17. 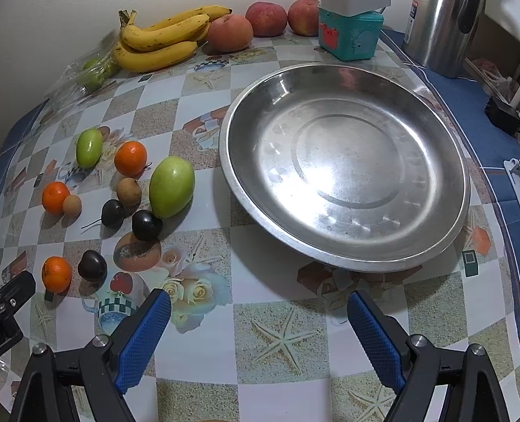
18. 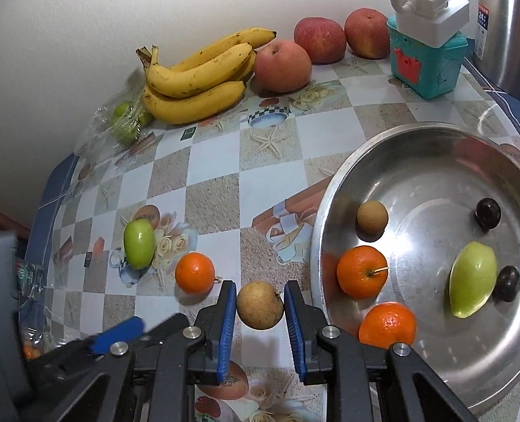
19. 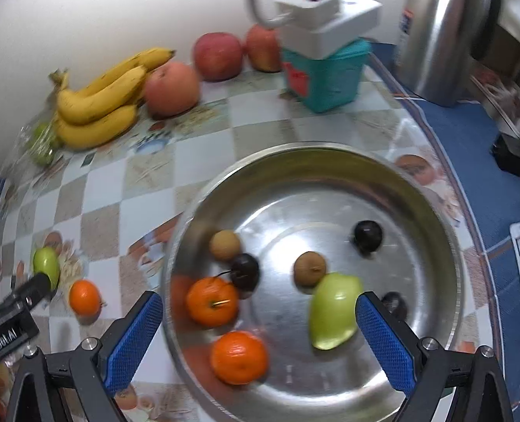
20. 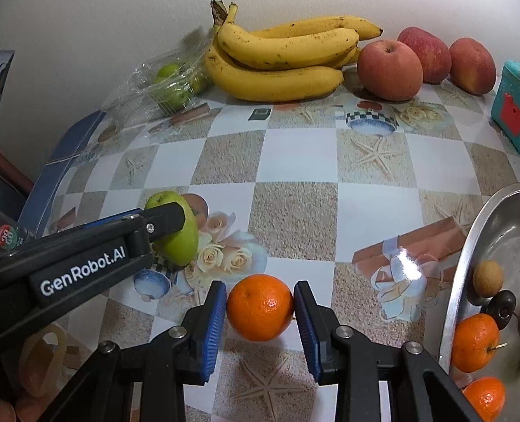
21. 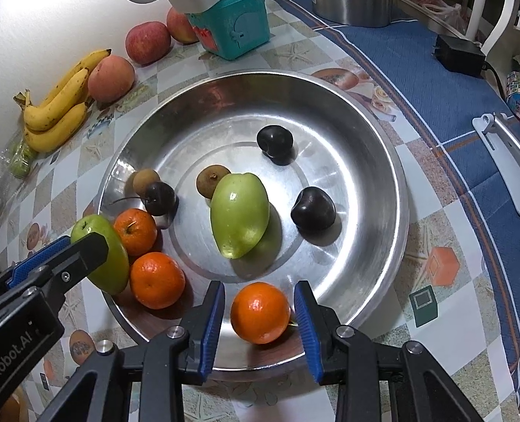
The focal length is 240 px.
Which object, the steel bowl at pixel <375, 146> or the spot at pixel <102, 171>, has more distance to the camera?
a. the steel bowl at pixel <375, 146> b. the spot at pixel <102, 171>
b
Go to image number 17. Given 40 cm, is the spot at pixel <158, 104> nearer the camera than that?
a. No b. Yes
b
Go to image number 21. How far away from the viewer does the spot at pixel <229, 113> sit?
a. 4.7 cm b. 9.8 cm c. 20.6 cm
c
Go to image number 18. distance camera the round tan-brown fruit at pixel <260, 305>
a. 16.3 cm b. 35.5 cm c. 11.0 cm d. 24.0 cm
c
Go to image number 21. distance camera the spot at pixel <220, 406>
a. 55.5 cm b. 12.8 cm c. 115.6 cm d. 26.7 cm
b
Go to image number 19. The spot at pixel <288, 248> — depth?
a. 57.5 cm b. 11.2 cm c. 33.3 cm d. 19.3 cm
d
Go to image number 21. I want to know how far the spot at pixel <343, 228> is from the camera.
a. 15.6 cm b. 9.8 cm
a
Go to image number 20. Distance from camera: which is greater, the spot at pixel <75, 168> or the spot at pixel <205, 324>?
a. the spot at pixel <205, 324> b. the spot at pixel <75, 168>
b
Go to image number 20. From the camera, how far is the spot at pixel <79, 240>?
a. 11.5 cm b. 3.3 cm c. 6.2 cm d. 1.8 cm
c
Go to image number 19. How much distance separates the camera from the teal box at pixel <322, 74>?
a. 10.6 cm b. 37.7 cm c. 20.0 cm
c
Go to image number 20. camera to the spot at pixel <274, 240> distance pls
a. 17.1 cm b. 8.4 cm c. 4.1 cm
a
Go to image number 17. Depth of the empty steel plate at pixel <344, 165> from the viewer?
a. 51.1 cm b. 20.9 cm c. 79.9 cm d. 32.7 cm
b
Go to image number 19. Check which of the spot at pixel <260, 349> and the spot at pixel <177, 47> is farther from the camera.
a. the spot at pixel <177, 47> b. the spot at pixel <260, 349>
a
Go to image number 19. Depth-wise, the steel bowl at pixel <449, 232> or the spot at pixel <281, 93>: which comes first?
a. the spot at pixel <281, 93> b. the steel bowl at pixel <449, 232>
b
